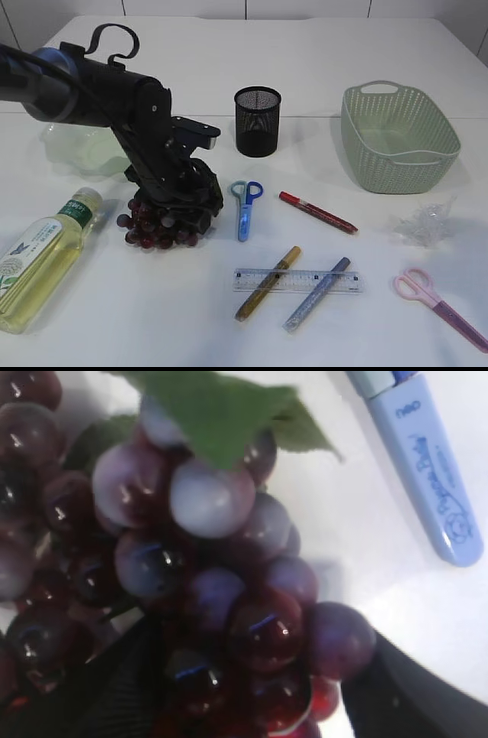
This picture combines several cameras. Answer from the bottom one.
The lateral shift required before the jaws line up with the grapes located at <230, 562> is 6 mm to the left.
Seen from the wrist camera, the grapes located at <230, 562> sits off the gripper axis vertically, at 36 mm up.
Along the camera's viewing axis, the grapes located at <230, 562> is 89 mm out.
